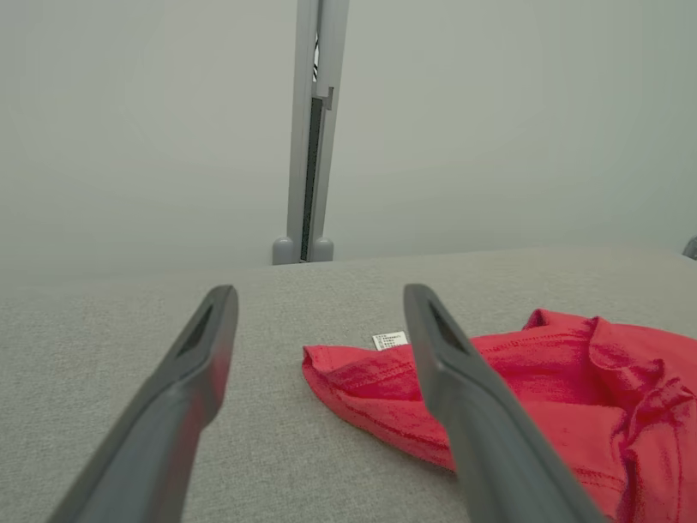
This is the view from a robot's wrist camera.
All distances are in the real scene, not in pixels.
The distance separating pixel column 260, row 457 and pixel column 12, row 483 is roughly 13.2 centimetres.
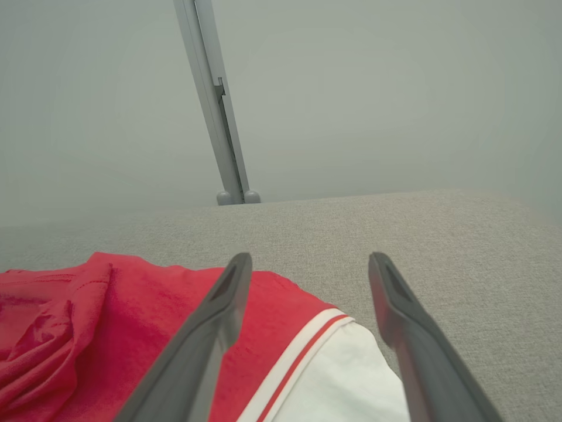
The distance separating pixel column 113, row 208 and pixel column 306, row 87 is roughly 61.6 centimetres.
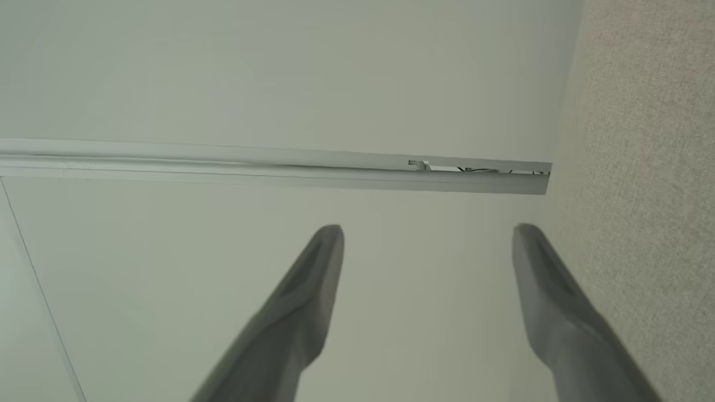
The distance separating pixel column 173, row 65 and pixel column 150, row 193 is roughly 24.7 centimetres.
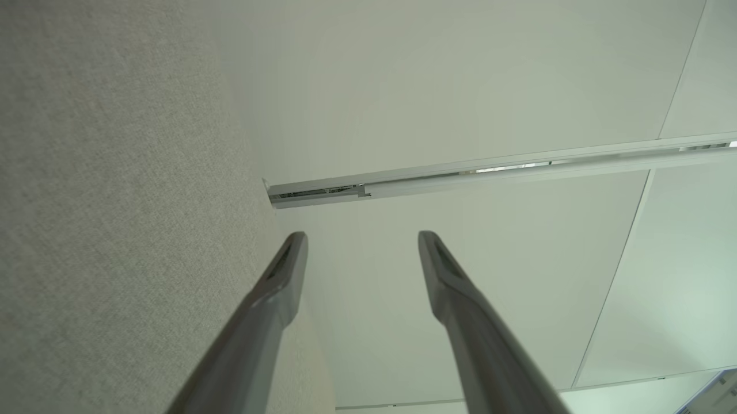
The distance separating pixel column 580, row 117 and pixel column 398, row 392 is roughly 121.9 centimetres.
